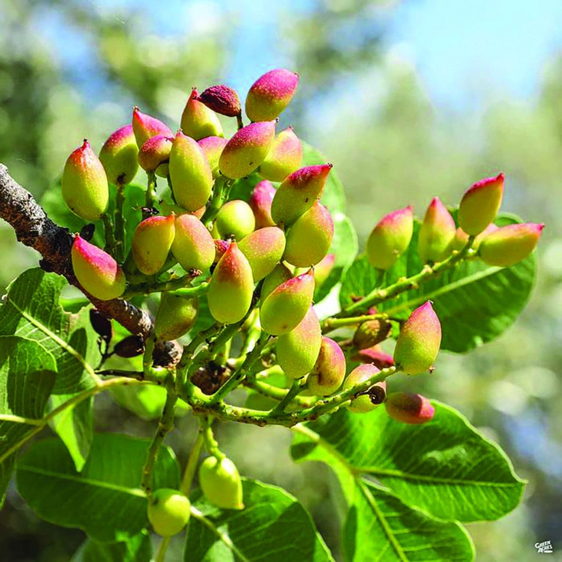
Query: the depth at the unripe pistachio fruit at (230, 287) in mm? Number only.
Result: 298
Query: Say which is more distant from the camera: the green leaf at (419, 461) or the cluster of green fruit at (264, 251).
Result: green leaf
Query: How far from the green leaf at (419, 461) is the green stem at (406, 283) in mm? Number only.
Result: 65
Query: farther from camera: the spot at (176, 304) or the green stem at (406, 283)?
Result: green stem at (406, 283)
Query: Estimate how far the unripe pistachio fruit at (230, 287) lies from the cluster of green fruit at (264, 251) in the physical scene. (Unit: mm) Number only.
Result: 16
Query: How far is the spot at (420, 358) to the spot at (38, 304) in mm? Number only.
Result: 119
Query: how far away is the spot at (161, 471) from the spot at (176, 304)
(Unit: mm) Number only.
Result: 111
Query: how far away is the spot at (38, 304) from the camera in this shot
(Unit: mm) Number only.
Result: 355
